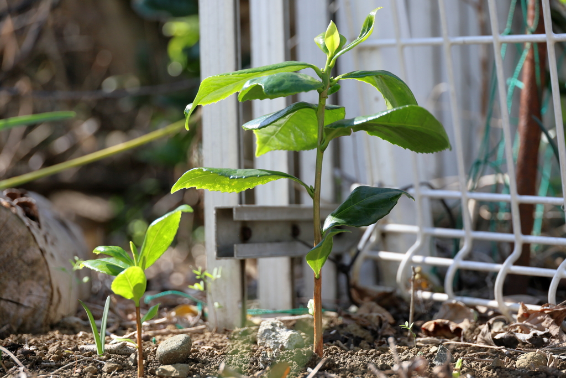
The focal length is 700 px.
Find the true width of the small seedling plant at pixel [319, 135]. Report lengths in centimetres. 20.2
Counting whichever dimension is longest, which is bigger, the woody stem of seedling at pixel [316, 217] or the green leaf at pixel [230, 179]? woody stem of seedling
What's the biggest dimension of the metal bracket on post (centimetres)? 14.5
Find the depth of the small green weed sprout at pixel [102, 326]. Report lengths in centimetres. 60.8
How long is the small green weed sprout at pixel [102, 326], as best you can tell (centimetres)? 5.1
